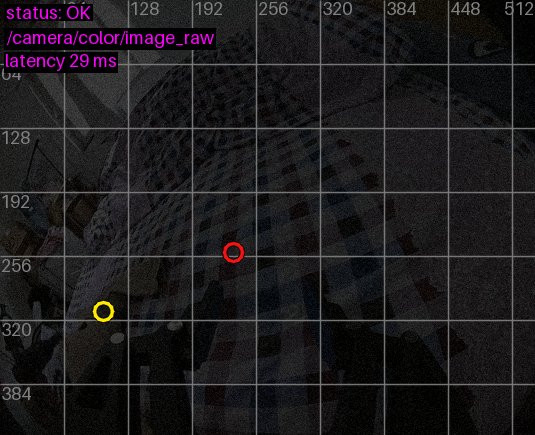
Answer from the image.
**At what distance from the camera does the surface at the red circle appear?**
25.7 centimetres

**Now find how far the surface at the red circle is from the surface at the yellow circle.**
28.4 centimetres

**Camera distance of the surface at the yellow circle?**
27.0 centimetres

